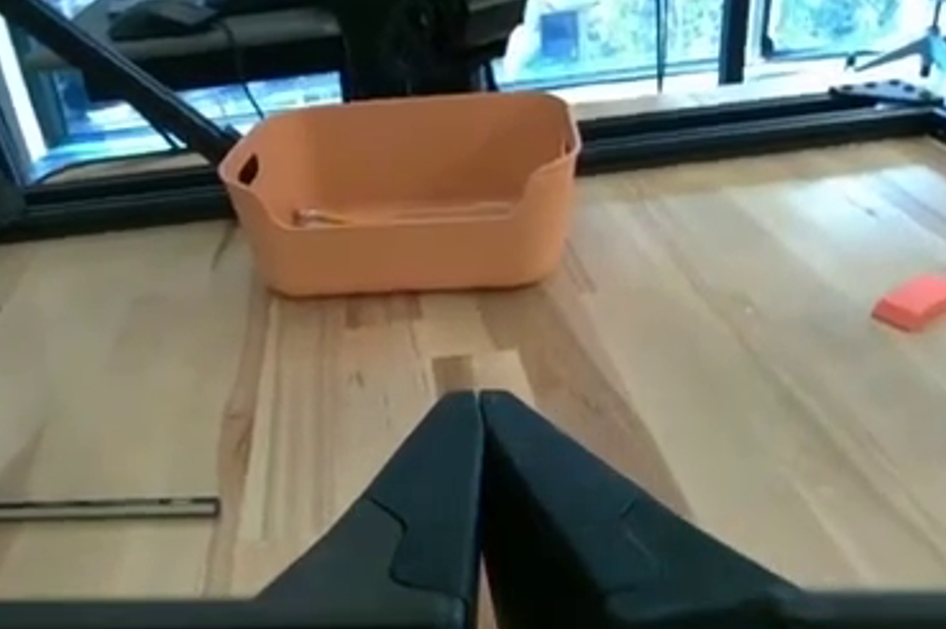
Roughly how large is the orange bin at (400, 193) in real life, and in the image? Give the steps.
Real size ≈ 18.6 cm
Opposite edges: (234, 201), (574, 187)
Apparent size = √((574 − 234)² + (201 − 187)²) = 340 px
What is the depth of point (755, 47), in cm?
358.8
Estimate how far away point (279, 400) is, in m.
0.406
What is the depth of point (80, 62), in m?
0.566
